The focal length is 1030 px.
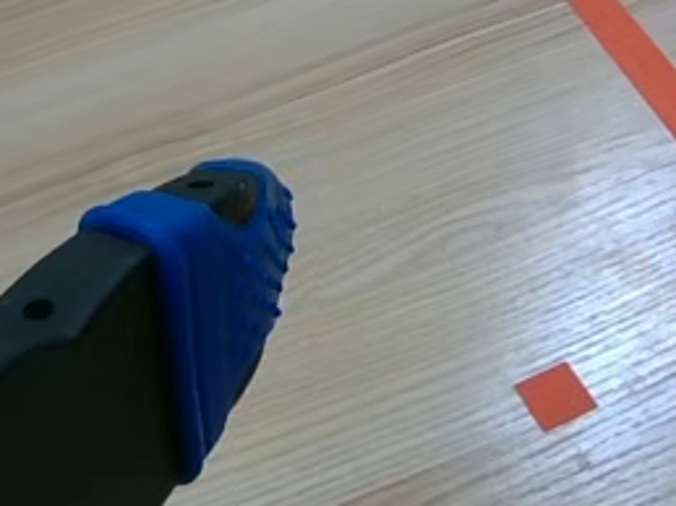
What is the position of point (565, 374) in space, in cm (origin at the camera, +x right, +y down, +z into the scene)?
(7.5, 4.0, 34.0)

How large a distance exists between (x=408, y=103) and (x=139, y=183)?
0.375ft

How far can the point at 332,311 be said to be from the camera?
1.212 ft

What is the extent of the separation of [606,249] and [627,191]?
0.028 metres

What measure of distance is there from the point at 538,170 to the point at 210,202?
0.936 feet

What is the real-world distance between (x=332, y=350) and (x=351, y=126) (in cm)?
10.5

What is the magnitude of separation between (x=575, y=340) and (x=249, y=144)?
0.158 meters

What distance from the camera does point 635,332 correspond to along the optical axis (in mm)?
344

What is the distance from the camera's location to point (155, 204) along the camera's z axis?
0.383 ft

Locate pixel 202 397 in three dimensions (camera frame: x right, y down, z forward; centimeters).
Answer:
(-1.6, 1.7, 12.3)

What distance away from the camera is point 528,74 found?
42.1 cm

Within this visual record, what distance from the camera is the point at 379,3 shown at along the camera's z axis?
46.1cm

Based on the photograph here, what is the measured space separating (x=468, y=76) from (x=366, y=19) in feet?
0.201

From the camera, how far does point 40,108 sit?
457 millimetres

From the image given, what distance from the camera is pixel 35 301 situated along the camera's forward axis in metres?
0.102

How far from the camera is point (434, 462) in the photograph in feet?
1.082

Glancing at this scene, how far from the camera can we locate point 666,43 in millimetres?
419

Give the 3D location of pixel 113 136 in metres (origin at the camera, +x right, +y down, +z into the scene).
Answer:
(-0.094, -0.050, 0.440)
